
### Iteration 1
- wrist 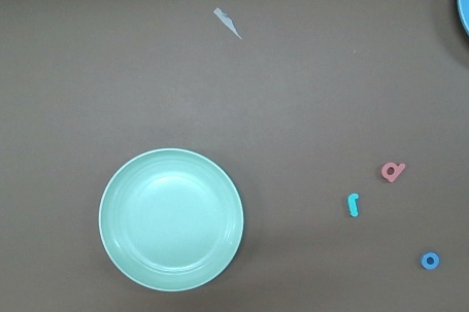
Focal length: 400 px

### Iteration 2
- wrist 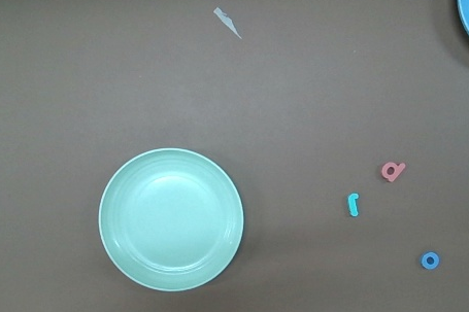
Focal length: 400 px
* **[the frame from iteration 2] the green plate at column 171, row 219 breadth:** 19.7 cm.
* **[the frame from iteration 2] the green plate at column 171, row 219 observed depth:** 56.3 cm.
